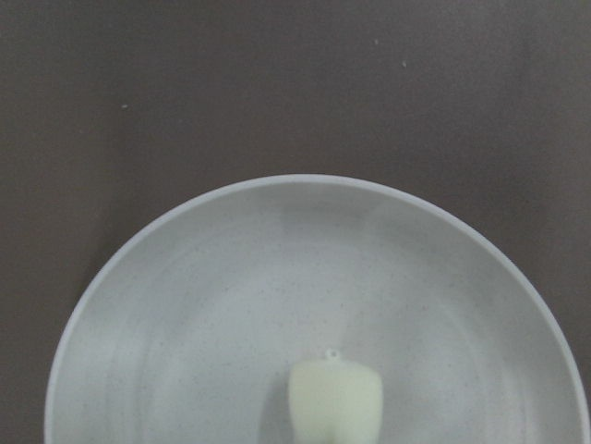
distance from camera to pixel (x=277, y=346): 0.177 metres.
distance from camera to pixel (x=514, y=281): 0.146 metres.
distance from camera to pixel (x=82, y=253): 0.188 metres.
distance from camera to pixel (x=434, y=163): 0.172 metres.
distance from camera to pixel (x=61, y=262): 0.189 metres.
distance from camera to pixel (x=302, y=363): 0.172 metres.
